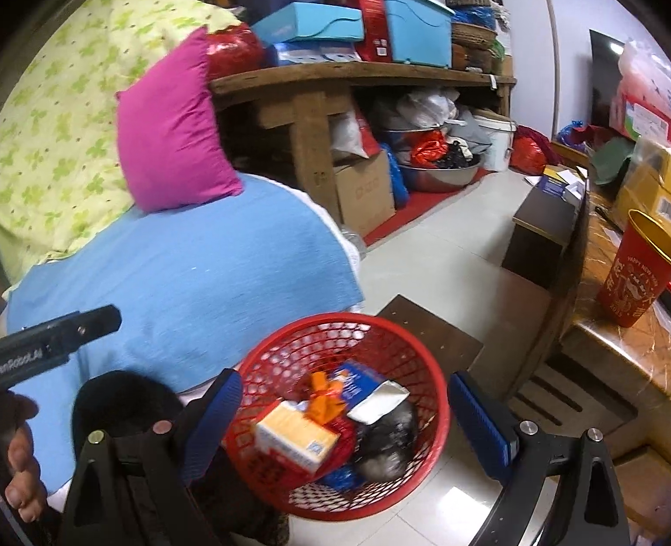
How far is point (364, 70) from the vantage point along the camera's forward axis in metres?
0.58

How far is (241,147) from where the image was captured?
1032mm

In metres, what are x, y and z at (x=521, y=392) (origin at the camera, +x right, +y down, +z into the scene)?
(0.261, 0.161, 0.282)

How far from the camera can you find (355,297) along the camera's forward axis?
0.40m

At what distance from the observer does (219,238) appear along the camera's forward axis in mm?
395

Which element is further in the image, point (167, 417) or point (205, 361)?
point (205, 361)

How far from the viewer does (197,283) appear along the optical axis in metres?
0.33

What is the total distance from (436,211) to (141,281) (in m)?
1.15

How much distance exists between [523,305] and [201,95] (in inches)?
38.82

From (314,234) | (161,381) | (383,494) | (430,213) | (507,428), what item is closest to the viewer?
(507,428)

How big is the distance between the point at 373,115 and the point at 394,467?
1.27 metres

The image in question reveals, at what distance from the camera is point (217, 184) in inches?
19.10

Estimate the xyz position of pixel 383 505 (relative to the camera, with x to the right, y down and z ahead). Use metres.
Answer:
(0.040, 0.196, 0.162)

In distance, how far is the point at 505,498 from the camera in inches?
1.40

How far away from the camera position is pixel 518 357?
0.57m

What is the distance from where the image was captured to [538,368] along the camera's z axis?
0.802 feet

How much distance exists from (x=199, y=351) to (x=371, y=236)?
33.86 inches

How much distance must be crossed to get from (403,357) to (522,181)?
5.413 ft

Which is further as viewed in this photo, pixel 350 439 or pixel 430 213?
pixel 430 213

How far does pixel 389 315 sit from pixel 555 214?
0.73 meters

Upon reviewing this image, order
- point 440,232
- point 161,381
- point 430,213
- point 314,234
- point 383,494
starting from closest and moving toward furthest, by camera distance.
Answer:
point 383,494 < point 161,381 < point 314,234 < point 440,232 < point 430,213

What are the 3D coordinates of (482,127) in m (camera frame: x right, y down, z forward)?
(0.867, -0.895, 1.266)

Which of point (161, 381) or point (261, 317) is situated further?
point (261, 317)
